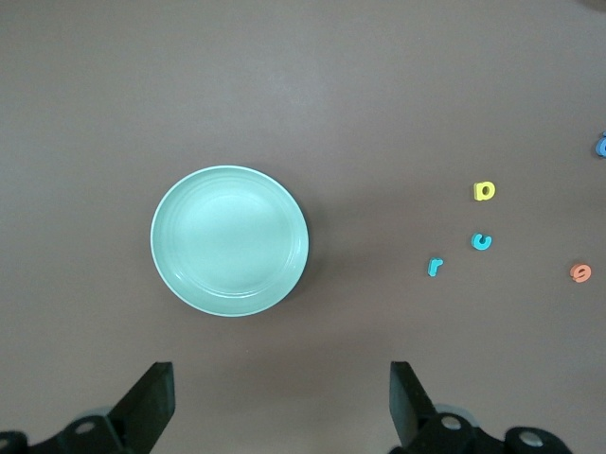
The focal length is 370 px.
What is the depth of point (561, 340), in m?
0.547
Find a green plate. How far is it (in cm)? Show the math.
Pixel: (230, 240)
Edge pixels: (151, 241), (308, 241)
Apparent size = 308 − 151 = 157 px
True size ≈ 19.7 cm
Distance from the camera = focal length × true size / apparent size = 370 × 19.7 / 157 = 46.4 cm
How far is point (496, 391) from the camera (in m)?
0.560
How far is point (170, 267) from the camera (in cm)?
47.3
